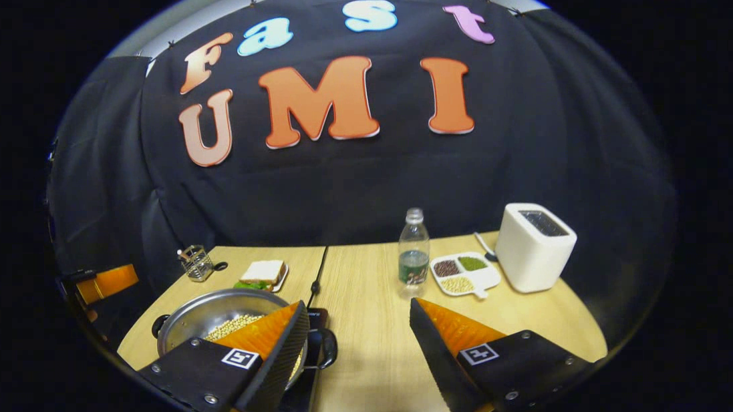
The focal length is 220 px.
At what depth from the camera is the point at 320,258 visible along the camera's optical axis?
0.57m

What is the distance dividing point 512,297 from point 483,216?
15.75 inches

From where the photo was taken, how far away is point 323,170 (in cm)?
62.0

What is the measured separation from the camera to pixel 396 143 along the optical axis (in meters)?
0.59

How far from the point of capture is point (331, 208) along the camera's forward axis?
2.188 feet

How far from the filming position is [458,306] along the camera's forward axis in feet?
1.16

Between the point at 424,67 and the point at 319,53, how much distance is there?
0.32 metres

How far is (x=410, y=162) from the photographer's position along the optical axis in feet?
2.02

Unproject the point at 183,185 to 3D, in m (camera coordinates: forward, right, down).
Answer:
(0.597, -0.712, -0.099)

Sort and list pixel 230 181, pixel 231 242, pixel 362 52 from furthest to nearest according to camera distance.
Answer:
1. pixel 231 242
2. pixel 230 181
3. pixel 362 52

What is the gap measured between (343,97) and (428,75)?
269mm

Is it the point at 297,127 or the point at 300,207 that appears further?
the point at 300,207

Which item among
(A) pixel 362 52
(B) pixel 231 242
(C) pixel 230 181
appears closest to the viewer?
(A) pixel 362 52

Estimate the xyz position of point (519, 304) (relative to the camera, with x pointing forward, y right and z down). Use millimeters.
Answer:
(312, 326, 228)

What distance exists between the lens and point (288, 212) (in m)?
0.67

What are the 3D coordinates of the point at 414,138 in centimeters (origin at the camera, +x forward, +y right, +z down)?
(58.8, 14.3, -22.5)

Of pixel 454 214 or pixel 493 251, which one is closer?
pixel 493 251

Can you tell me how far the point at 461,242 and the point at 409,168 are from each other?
29.5cm

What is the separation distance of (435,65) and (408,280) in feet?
2.19

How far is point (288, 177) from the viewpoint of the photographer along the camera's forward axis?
623 millimetres

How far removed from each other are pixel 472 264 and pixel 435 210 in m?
0.26

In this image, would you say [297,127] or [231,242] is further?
[231,242]

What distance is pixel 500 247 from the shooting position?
455 mm
